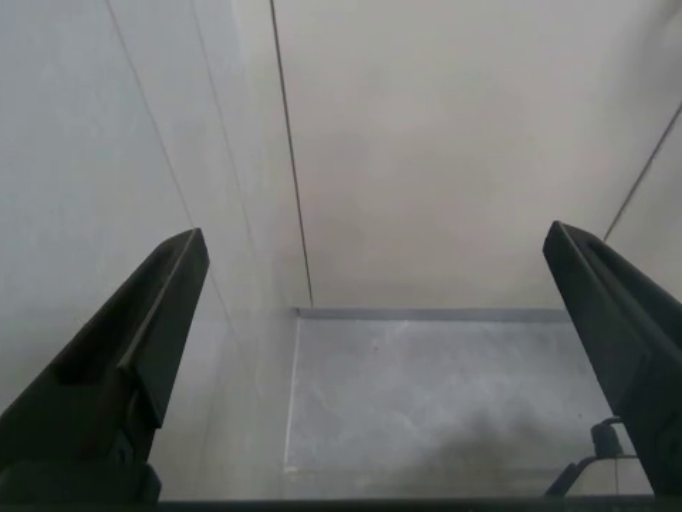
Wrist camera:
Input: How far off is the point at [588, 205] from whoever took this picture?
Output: 55.8 centimeters.
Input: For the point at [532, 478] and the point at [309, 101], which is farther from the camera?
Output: The point at [532, 478].
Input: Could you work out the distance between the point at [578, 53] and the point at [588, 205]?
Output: 20.9 centimeters.
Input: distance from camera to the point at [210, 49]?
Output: 32.7 centimeters.
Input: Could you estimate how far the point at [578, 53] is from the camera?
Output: 41.2 centimeters.
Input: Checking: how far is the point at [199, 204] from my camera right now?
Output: 31.9 centimeters.
